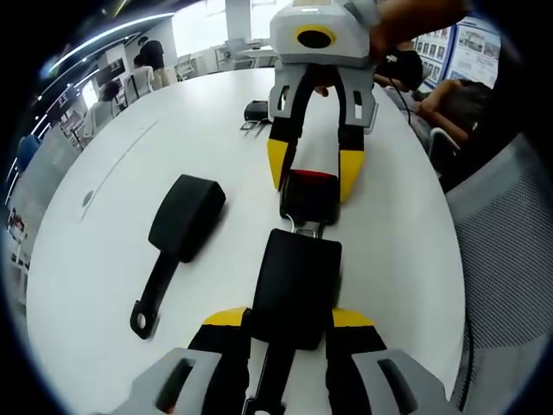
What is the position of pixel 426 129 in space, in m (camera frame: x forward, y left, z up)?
(0.563, -0.638, 0.418)

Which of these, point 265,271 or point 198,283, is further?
point 198,283

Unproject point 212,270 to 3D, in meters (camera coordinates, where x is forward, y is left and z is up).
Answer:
(0.138, 0.059, -0.039)

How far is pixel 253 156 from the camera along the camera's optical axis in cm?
20.8

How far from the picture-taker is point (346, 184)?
151 millimetres

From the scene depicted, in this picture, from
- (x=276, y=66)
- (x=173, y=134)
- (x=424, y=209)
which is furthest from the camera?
(x=173, y=134)

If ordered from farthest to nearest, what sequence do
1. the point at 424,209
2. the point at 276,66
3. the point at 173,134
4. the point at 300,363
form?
1. the point at 173,134
2. the point at 424,209
3. the point at 276,66
4. the point at 300,363

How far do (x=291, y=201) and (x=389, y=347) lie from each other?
0.482ft

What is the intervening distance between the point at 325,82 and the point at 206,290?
0.233 metres

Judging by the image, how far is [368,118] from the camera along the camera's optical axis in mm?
126

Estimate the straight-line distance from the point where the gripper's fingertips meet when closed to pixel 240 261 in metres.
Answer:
0.054

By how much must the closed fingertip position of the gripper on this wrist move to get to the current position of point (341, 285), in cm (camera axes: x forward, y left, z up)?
(1.5, -4.0, 0.9)

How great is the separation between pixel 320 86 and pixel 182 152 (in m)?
0.205

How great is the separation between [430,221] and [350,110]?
14.7cm

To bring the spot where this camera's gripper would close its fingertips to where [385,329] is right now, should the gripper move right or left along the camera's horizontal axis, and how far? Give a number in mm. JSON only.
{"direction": "right", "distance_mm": 75}

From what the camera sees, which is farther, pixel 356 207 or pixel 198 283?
pixel 356 207

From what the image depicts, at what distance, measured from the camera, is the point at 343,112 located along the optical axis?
0.134 m

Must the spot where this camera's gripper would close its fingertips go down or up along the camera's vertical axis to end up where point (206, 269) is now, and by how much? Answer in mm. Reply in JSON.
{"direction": "up", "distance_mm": 19}

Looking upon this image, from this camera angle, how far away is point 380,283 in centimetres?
12.9

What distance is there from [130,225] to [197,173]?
10.6 centimetres

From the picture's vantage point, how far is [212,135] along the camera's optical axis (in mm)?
241

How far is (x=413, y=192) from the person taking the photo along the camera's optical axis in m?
0.179

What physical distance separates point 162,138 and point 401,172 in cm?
38.8

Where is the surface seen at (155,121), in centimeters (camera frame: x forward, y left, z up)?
(31.1, 31.6, 24.4)

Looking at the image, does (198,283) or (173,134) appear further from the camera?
(173,134)

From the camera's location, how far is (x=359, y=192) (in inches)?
6.99

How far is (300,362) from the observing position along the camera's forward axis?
10.1 centimetres
